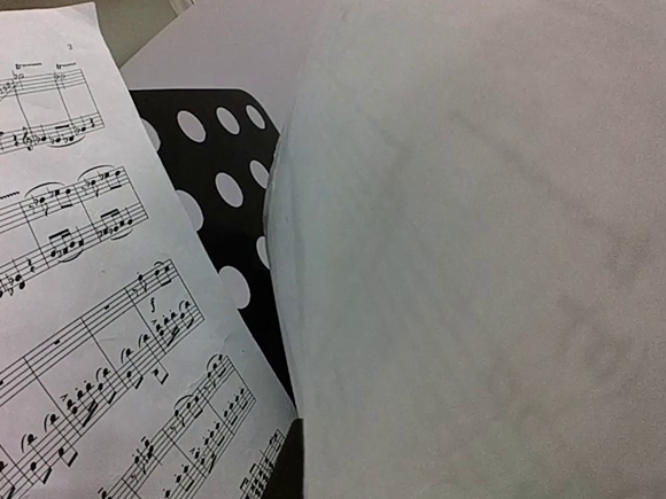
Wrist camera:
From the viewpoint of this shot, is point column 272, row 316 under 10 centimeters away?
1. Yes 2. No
2
